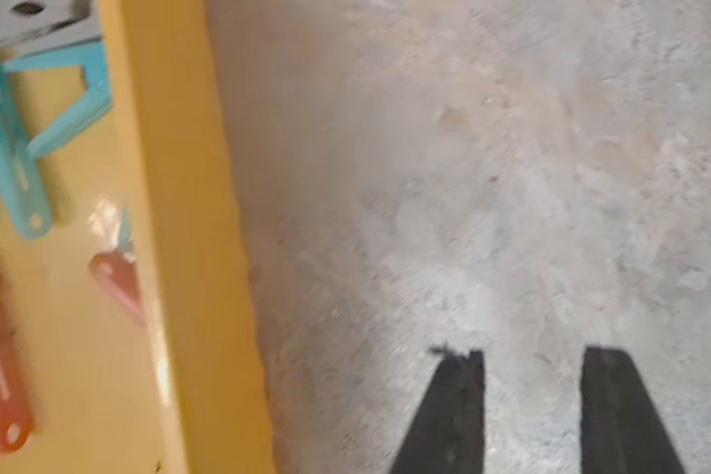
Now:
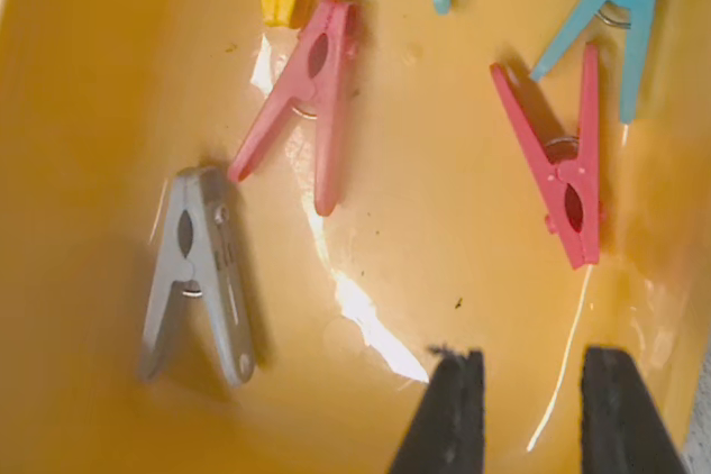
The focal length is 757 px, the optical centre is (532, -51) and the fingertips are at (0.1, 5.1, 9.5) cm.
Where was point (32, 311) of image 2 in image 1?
out of view
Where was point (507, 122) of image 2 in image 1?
[116, 306]
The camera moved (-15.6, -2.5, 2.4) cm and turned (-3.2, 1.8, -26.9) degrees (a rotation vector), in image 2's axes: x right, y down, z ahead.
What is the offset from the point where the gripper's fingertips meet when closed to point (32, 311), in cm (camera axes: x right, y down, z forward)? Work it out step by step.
In image 1: out of view, so can't triangulate
Depth ≈ 18.3 cm
Right of the camera ≈ -12.1 cm
Down from the camera ≈ 8.1 cm
From the fingertips = (right, down, depth) − fingertips = (-12.1, 8.1, 18.3) − (0.1, 5.1, 9.5) = (-12.2, 3.0, 8.8) cm
Between the fingers? no
